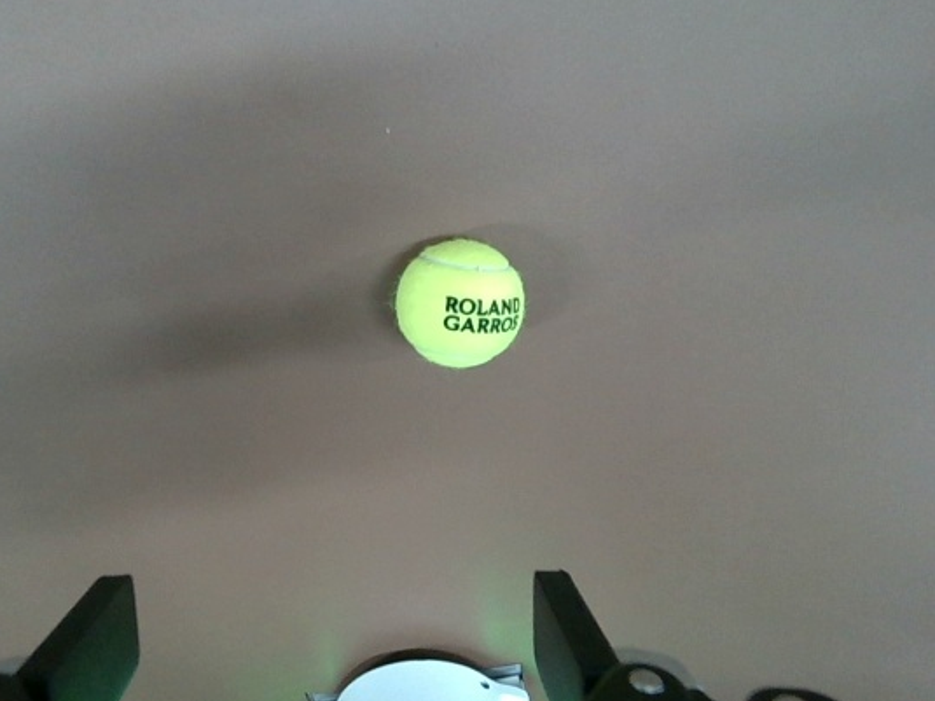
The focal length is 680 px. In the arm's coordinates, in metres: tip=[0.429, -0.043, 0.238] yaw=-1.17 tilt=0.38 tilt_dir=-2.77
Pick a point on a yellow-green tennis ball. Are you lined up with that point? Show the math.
Yellow-green tennis ball: at (462, 303)
Where the gripper would land: (358, 237)
Error right in the picture ~ 0.052 m
Error up in the picture ~ -0.013 m
Picture right, in the arm's axes = (cos(yaw), sin(yaw)) = (cos(-1.17), sin(-1.17)) = (0.390, -0.921)
Picture up, in the arm's axes = (-sin(yaw), cos(yaw)) = (0.921, 0.390)
Move = error right * picture right + error up * picture up = 0.052 * (0.390, -0.921) + (-0.013) * (0.921, 0.390) = (0.008, -0.053) m
Target = tip + move = (0.429, -0.043) + (0.008, -0.053) = (0.437, -0.096) m
Distance to move = sqrt(0.008**2 + (-0.053)**2) = 0.054 m
Lined up (within 0.02 m)? 0.054 >= 0.02, so no
